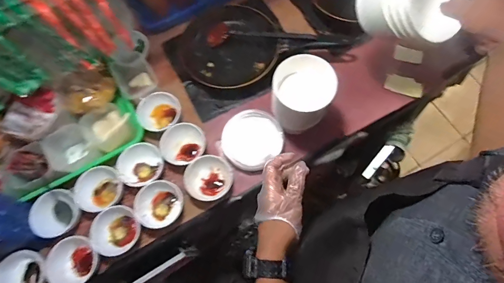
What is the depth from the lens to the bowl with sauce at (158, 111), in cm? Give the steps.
Edges: (135, 111), (181, 111)
True span across the line of sight ≈ 10.3 cm
Span in pixels = 181 - 135 = 46 px
Focal length ≈ 300 px
Distance from the camera = focal length × true span / span in pixels = 300 × 10.3 / 46 = 67.2 cm
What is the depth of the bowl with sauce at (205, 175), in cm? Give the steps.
Edges: (183, 177), (233, 177)
True span across the line of sight ≈ 10.7 cm
Span in pixels = 233 - 183 = 50 px
Distance from the camera = focal length × true span / span in pixels = 300 × 10.7 / 50 = 64.2 cm
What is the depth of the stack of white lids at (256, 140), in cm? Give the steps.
Edges: (219, 140), (284, 140)
True span across the line of sight ≈ 14.3 cm
Span in pixels = 284 - 219 = 65 px
Distance from the camera = focal length × true span / span in pixels = 300 × 14.3 / 65 = 66.0 cm
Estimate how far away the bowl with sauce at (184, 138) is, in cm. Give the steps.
Edges: (159, 143), (206, 143)
True span across the line of sight ≈ 10.3 cm
Span in pixels = 206 - 159 = 47 px
Distance from the camera = focal length × true span / span in pixels = 300 × 10.3 / 47 = 65.7 cm
